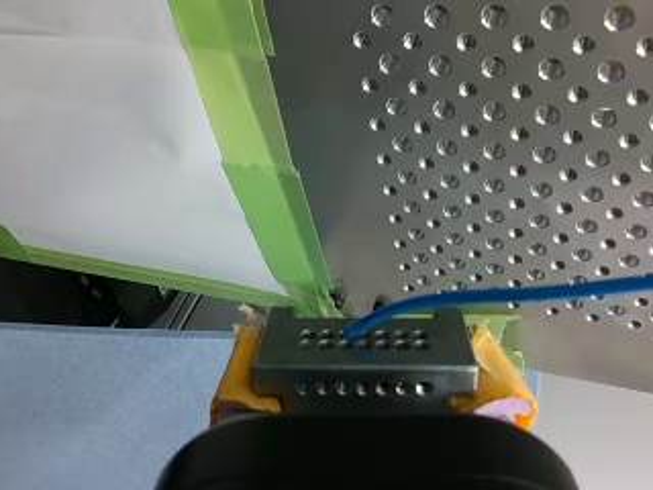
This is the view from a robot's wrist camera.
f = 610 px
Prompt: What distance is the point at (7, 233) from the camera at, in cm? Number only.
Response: 51

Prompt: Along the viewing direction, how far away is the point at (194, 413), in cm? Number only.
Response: 52

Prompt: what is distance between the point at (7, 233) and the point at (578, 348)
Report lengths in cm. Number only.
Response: 44

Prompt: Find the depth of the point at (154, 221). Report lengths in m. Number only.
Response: 0.40

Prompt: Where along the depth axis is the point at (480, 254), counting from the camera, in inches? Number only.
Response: 12

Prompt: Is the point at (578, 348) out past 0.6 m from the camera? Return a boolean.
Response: false

